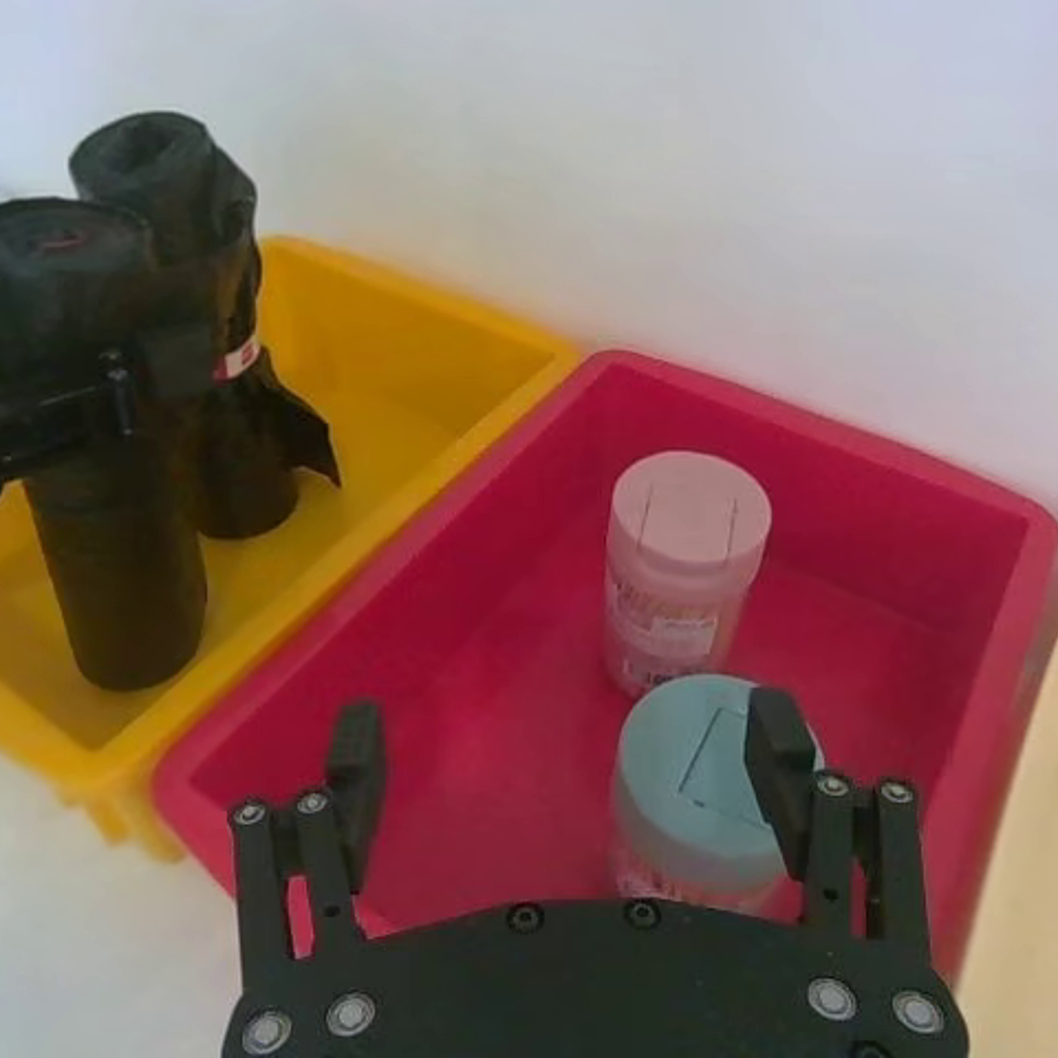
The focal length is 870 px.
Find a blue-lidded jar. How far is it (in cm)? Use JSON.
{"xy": [704, 794], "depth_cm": 19.9}
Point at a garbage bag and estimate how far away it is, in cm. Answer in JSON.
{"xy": [113, 552], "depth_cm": 26.1}
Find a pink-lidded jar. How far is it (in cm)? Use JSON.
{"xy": [688, 565], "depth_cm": 25.5}
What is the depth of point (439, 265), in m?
0.393
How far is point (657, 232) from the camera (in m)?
0.322
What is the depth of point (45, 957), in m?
0.253
